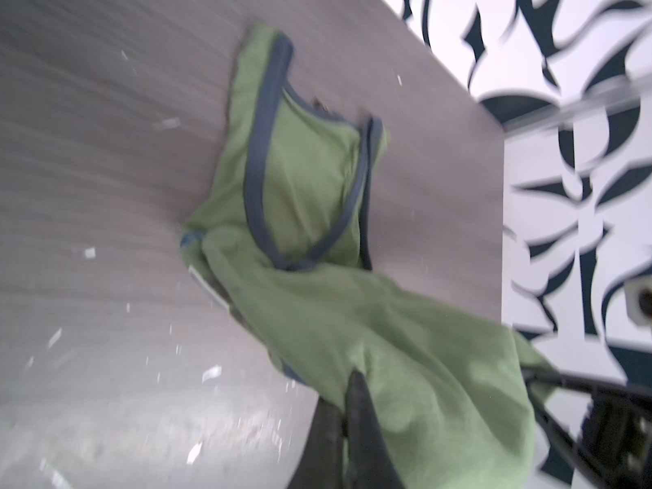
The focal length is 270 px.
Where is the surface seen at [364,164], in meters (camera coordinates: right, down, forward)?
(0.055, -0.103, 0.371)

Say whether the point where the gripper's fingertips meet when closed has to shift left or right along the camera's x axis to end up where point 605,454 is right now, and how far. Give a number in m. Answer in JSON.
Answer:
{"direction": "right", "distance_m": 0.157}

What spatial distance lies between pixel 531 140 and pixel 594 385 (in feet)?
2.199

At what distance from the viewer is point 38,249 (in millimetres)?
201

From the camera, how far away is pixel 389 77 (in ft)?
1.417

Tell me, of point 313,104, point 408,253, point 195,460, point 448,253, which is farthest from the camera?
point 448,253

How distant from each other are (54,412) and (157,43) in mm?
283

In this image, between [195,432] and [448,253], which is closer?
[195,432]

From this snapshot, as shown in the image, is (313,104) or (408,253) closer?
(313,104)

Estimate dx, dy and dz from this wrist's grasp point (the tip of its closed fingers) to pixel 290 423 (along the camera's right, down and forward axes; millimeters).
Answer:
(-41, 130, 205)

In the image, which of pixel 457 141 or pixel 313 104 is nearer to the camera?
pixel 313 104

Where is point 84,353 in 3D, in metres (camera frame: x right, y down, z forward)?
(-0.177, 0.075, 0.212)

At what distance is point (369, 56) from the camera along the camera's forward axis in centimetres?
40.8

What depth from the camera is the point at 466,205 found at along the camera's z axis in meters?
0.549

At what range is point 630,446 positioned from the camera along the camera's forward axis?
0.486 ft

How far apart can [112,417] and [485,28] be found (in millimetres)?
730

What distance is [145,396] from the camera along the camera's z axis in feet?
0.758

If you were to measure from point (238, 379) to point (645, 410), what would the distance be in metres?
0.294

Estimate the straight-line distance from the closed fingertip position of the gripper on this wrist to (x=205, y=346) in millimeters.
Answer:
201

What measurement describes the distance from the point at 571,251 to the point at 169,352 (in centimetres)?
73.0

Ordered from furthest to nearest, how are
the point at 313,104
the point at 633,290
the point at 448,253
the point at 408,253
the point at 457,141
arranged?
the point at 457,141, the point at 448,253, the point at 408,253, the point at 313,104, the point at 633,290

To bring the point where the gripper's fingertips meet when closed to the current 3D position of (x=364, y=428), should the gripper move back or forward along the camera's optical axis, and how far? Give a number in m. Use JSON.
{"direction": "back", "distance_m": 0.027}

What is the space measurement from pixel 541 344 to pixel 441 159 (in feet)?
1.412

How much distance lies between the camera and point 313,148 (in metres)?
0.335

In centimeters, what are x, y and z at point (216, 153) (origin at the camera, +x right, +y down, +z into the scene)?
(-10.6, -8.4, 27.1)

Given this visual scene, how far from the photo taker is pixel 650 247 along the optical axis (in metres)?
0.477

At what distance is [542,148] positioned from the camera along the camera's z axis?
2.064 feet
